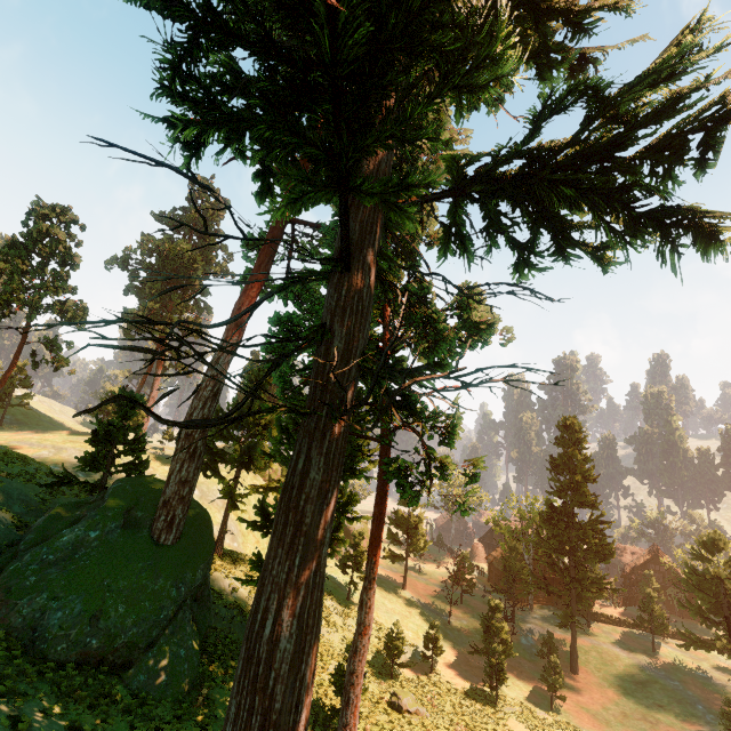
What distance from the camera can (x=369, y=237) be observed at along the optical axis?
1078 cm

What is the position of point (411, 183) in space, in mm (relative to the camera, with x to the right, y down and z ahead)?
(1050, -4135, 8297)

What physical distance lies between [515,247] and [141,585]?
20816 mm

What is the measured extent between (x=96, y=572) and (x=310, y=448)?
46.1 ft

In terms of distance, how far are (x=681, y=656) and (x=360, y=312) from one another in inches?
2218

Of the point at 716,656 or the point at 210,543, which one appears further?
the point at 716,656

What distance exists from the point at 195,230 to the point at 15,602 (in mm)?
16248

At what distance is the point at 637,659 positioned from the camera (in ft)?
124

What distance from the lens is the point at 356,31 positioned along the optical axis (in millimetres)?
6715

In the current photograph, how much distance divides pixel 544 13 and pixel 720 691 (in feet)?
177

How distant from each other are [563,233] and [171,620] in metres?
22.7

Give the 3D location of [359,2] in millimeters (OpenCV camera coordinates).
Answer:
(-109, -6275, 6324)

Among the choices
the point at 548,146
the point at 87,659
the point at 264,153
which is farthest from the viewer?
the point at 87,659

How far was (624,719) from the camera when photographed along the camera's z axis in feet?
97.2

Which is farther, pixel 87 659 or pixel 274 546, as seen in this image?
pixel 87 659

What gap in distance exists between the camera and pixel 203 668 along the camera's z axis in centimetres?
1680

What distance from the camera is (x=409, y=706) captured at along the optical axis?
20.1 meters

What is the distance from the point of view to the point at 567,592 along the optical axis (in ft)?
127

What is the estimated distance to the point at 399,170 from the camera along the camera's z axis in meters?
14.9

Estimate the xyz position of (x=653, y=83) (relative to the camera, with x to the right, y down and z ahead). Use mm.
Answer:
(7730, -7547, 9797)

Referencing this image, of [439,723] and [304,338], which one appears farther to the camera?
[439,723]

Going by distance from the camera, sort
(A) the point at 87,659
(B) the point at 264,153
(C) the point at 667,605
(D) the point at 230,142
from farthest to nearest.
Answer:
1. (C) the point at 667,605
2. (D) the point at 230,142
3. (A) the point at 87,659
4. (B) the point at 264,153

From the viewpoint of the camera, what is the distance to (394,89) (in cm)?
782
